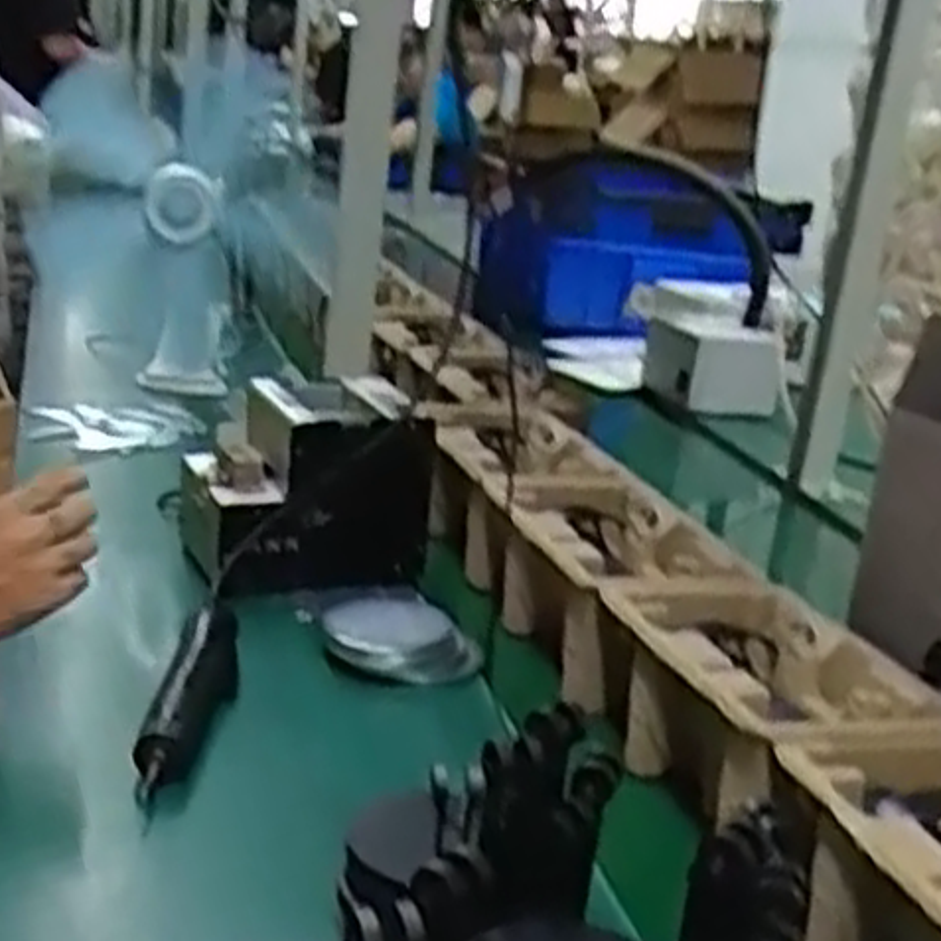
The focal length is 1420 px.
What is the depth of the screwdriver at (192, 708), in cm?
93.1
